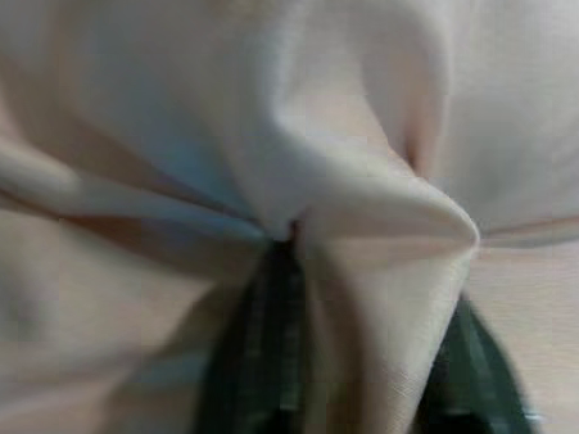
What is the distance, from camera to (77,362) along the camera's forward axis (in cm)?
9.4

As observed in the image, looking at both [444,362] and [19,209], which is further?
[19,209]

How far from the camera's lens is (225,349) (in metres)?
0.075

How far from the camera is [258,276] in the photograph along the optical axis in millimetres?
80

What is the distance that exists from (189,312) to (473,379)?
0.053 meters

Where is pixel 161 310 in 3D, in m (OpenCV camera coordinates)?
(-0.024, 0.017, 0.099)

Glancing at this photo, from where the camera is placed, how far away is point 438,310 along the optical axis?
0.072 m

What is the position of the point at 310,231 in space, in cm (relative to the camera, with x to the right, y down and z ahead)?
(0.3, 0.2, 8.4)

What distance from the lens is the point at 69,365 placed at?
0.094 meters

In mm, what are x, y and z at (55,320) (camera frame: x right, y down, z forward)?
(-41, 18, 93)

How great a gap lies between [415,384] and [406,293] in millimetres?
12

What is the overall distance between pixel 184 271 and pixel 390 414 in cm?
4.9

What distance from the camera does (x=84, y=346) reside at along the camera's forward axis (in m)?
0.094

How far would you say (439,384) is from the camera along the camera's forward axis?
67 millimetres

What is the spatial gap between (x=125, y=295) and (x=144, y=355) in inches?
0.45

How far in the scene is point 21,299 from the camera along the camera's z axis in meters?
0.093

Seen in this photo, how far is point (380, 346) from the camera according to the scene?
0.071 m

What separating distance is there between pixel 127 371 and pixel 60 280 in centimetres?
2.0

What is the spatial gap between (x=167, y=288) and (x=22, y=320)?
0.082 feet
